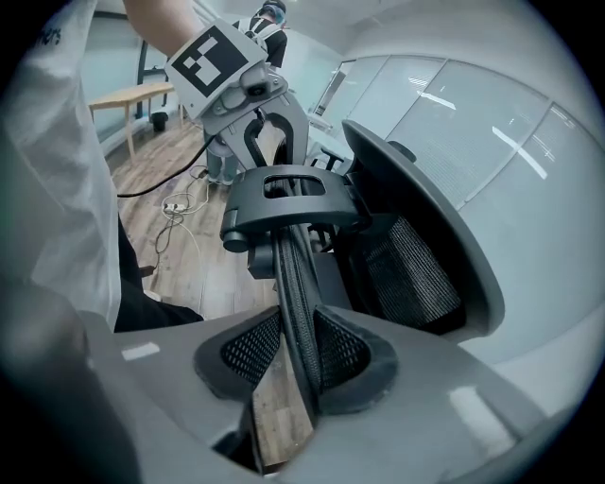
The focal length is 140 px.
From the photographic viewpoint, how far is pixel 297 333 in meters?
0.098

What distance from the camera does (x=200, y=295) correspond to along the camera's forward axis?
82.7cm

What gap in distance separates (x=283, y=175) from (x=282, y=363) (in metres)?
1.141

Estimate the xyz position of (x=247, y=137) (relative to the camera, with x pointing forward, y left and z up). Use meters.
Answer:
(0.143, 0.067, 0.123)

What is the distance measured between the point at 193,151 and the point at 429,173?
9.082 feet

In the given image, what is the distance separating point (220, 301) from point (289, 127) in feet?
3.537

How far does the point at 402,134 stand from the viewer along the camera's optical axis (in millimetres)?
1181

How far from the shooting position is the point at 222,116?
0.392 ft

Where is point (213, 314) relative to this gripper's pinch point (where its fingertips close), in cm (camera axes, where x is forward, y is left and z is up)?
(69.8, 60.0, -44.3)

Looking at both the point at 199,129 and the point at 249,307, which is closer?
the point at 249,307

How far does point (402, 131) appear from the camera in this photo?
46.34 inches

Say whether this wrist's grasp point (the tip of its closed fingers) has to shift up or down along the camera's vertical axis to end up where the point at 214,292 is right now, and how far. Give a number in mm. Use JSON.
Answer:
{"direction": "down", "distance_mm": 315}

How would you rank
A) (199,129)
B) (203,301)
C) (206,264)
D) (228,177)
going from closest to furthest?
(203,301)
(206,264)
(228,177)
(199,129)

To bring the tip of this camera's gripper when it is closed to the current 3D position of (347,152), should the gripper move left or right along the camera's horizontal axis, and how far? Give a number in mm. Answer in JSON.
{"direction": "right", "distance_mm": 581}

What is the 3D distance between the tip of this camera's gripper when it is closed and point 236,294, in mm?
1027

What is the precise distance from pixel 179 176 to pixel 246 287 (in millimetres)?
1447

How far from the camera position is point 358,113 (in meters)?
1.798

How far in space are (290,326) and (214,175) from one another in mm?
1741

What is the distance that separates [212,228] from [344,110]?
306.6 centimetres

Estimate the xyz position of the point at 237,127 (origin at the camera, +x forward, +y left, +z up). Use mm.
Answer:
(131, 76, 131)

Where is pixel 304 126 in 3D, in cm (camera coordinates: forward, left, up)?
(14.2, -0.1, 13.4)

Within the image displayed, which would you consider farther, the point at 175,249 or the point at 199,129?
the point at 199,129

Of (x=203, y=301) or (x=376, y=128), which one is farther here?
(x=376, y=128)

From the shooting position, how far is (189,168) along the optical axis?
1328mm

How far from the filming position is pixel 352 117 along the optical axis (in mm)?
1946

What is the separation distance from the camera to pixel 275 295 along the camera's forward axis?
107.4cm

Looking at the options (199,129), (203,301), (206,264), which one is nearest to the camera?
(203,301)
